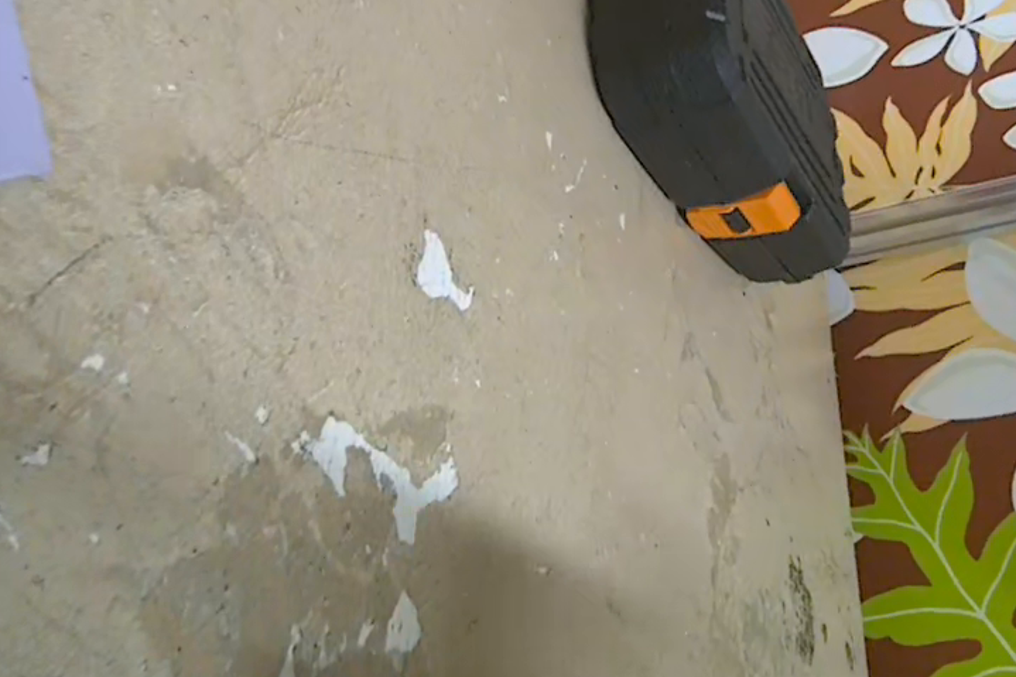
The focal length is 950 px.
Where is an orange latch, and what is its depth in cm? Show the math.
Location: (758, 215)
Edges: (696, 231), (796, 203)
Size in pixels = √((796 − 696)² + (231 − 203)²) = 104 px
Physical size ≈ 5.5 cm
Distance from the camera = focal length × physical size / size in pixels = 950 × 5.5 / 104 = 50.2 cm
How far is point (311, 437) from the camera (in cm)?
23.4
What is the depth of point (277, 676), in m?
0.208
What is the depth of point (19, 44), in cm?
18.0
